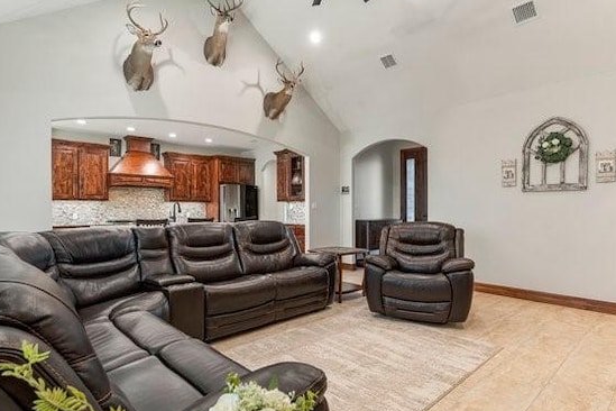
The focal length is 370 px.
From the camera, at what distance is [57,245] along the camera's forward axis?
3.02m

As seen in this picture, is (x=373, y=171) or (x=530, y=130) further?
(x=373, y=171)

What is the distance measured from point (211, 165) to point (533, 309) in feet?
22.8

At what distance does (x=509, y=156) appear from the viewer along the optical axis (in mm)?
5117

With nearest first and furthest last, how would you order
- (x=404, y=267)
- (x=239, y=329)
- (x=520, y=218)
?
(x=239, y=329) < (x=404, y=267) < (x=520, y=218)

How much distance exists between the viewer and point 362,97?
642 cm

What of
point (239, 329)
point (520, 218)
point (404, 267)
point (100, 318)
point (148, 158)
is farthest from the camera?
point (148, 158)

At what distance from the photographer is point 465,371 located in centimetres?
274

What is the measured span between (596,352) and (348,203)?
4.64 meters

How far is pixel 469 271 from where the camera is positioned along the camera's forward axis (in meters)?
3.64

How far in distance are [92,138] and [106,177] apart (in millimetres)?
829

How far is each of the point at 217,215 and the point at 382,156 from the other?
4.01 m

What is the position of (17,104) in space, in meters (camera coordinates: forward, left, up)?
(4.02, 3.14, 1.08)

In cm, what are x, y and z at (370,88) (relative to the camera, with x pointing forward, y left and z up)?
(617, -103, 193)

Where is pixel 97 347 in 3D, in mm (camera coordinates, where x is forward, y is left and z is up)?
(1987, 1139, -767)

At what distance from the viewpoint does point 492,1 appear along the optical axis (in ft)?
13.8

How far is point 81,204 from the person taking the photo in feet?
23.5

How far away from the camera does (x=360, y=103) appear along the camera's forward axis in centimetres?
657

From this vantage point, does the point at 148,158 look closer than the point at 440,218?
No

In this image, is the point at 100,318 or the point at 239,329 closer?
the point at 100,318

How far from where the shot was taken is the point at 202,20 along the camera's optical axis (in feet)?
17.4

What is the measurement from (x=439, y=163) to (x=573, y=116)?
180 cm

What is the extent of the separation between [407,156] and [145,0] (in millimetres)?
5554
